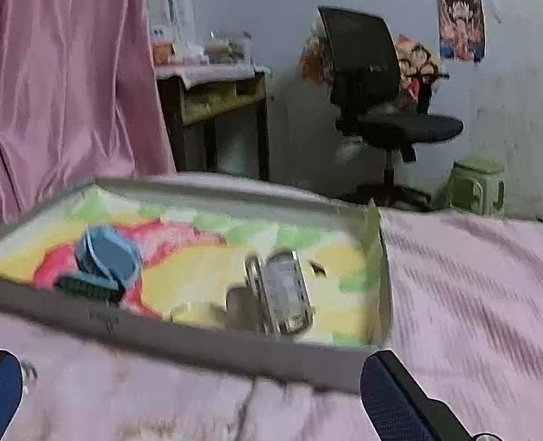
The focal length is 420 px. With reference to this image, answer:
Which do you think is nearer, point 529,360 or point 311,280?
point 529,360

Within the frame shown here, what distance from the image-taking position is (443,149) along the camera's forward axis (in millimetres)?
1975

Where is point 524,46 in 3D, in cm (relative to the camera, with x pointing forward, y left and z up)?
(169.5, -131.5, 85.5)

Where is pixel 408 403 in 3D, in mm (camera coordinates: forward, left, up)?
(83, -32, -39)

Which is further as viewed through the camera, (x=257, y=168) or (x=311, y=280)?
(x=257, y=168)

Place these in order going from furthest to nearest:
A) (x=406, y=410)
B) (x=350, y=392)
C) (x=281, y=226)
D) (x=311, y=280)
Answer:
(x=281, y=226) → (x=311, y=280) → (x=350, y=392) → (x=406, y=410)

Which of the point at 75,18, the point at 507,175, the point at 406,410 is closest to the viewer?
the point at 406,410

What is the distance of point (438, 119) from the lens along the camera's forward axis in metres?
1.667

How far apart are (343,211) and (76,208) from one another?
0.306 meters

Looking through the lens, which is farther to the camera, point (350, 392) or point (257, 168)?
point (257, 168)

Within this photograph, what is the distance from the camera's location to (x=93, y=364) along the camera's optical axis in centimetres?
23.7

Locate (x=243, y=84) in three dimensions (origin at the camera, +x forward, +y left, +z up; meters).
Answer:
(1.747, 0.106, 0.587)

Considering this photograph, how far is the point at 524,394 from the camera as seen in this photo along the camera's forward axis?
22.3cm

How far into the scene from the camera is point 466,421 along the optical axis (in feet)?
0.698

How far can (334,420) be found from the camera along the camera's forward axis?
0.215 metres

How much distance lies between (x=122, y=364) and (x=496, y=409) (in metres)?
0.242

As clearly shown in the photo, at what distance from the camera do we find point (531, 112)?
5.880 ft

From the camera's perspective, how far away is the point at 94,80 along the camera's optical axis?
97.3 cm

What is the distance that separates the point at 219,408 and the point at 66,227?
29.4 cm

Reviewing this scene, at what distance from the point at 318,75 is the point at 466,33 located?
80.1cm

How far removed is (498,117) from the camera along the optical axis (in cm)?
185.2

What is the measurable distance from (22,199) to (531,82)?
219.6 cm

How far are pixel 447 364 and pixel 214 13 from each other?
2126 mm
